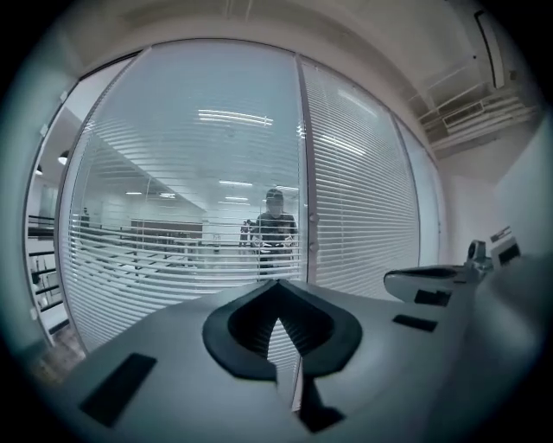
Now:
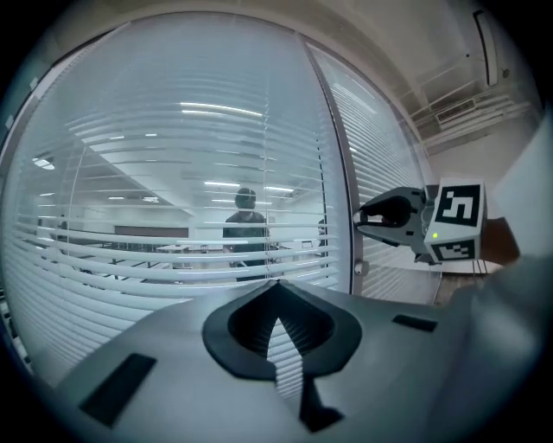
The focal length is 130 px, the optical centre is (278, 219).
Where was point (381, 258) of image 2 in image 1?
[344, 248]
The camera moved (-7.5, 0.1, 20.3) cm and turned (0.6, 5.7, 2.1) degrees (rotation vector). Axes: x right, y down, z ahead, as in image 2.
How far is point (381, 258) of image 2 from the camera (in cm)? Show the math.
Same point in image 1: (344, 248)
Lens distortion: too large to triangulate
Depth by eye ≈ 31.0 cm
